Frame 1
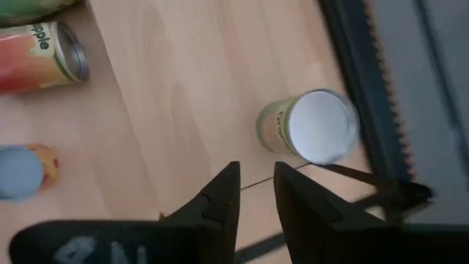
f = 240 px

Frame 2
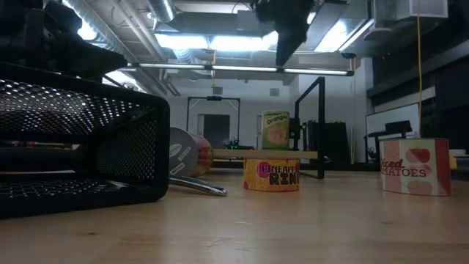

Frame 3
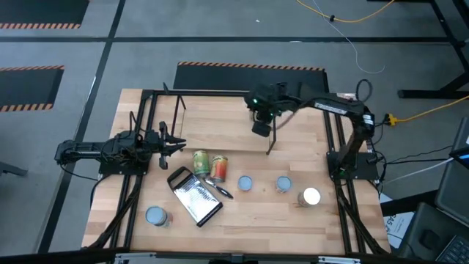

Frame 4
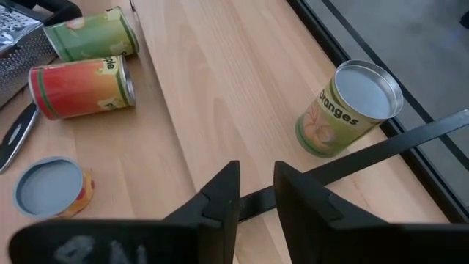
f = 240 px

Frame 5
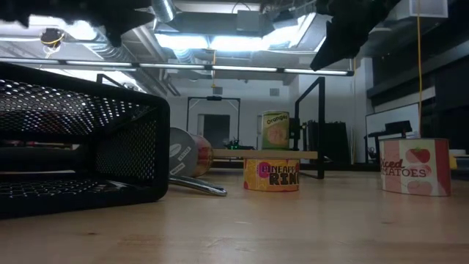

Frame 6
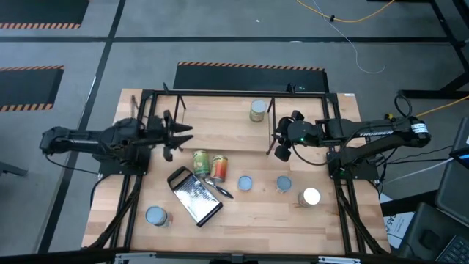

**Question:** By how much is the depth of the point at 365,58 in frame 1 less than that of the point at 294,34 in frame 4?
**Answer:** 77 millimeters

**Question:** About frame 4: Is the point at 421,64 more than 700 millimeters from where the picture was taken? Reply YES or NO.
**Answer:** YES

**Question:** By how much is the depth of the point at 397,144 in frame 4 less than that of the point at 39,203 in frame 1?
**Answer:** 140 millimeters

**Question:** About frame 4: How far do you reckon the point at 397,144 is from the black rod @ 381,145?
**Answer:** 13 millimeters

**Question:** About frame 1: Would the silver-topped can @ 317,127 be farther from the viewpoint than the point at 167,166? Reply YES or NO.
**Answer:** NO

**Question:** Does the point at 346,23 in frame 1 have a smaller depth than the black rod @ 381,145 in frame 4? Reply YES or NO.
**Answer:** NO

